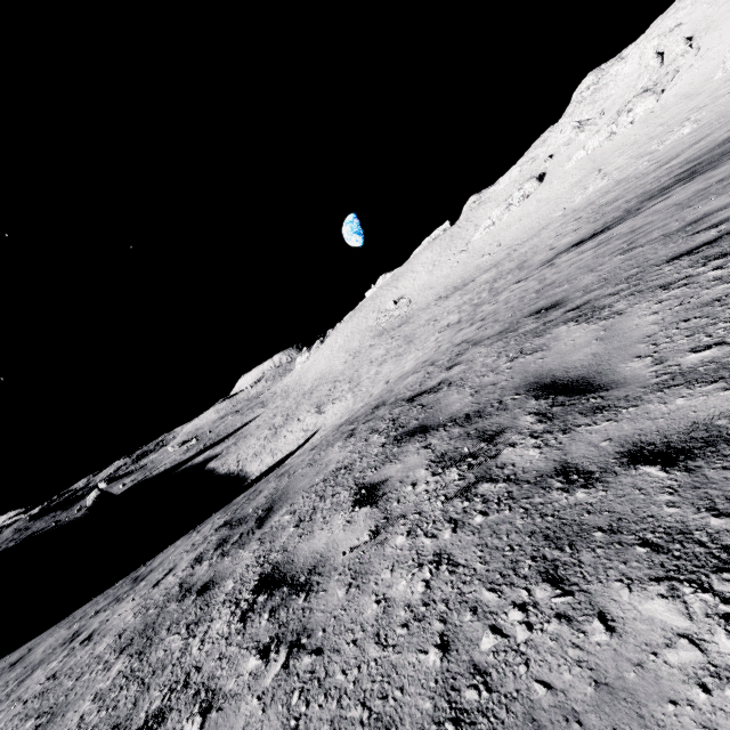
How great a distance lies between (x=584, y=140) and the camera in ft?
164

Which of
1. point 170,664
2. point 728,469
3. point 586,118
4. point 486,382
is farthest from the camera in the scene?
point 586,118

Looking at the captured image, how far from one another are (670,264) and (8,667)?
1284 centimetres

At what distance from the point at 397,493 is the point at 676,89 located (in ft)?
182

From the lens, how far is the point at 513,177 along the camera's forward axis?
66.3 meters

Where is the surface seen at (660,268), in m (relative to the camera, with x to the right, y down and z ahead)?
(3.65, -1.19, 4.50)

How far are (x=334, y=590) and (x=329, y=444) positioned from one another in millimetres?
5432

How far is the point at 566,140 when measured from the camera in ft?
183

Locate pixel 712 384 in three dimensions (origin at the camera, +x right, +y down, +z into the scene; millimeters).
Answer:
(1875, 108, 1971)

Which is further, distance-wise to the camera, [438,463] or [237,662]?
[438,463]

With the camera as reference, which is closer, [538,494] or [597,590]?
[597,590]

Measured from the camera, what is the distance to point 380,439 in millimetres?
5027

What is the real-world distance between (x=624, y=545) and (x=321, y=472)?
14.6ft

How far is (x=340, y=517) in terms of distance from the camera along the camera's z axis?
10.7 feet

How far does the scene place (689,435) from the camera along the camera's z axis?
172 centimetres

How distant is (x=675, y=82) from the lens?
126 ft

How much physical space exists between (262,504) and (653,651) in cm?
566

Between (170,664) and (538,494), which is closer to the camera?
(538,494)

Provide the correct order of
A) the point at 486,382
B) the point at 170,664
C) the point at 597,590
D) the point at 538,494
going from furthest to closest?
1. the point at 486,382
2. the point at 170,664
3. the point at 538,494
4. the point at 597,590

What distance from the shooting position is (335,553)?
2650 millimetres

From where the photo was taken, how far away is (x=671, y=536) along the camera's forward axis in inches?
51.8

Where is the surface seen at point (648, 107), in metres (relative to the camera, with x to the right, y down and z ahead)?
(31.09, -28.21, 40.03)

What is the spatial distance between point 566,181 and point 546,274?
143 feet
